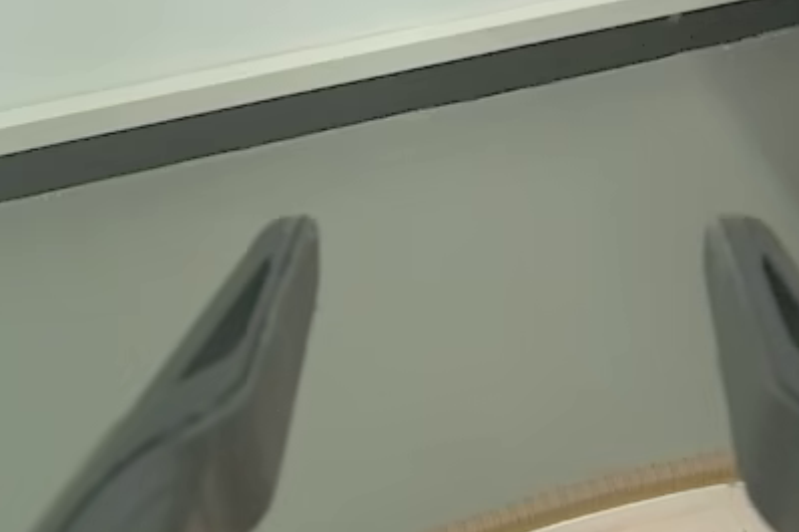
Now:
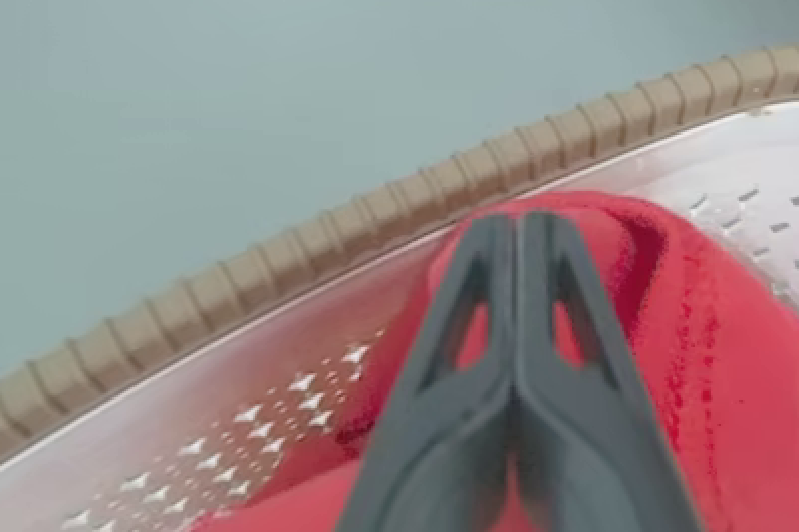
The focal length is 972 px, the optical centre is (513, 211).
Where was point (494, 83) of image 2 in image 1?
[614, 458]
